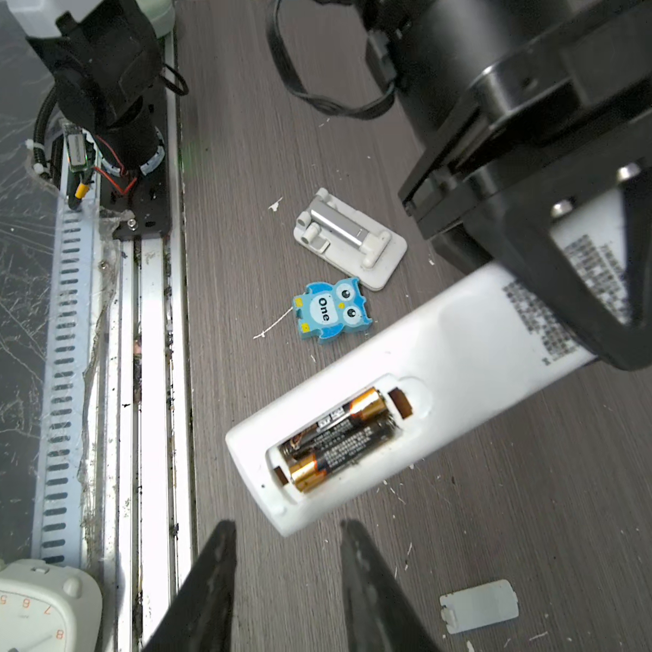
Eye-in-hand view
- camera fixed. does the grey cover seen at (480, 605) move left or right to get centred horizontally?
A. left
B. right
- A.
- gripper left or right of the phone stand seen at (349, 239)?
A. left
B. right
- A.
- Going by the picture alone, is the phone stand seen at (349, 239) up or down from the grey cover seen at (480, 605)? Select one.
A. down
B. up
- B.
- The gripper should back off from the batteries; which way should it move sideways?
A. left
B. right
- A.
- Would the gripper's fingertips be short of the phone stand seen at (349, 239) after a 8 inches push forward?
A. Yes
B. No
- A.
